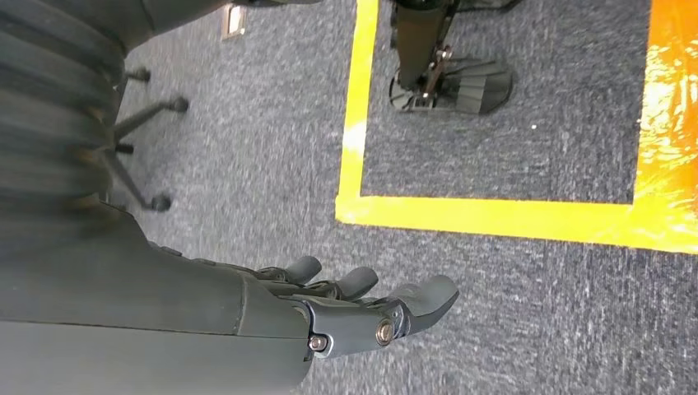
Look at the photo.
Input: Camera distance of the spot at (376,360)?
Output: 789 millimetres
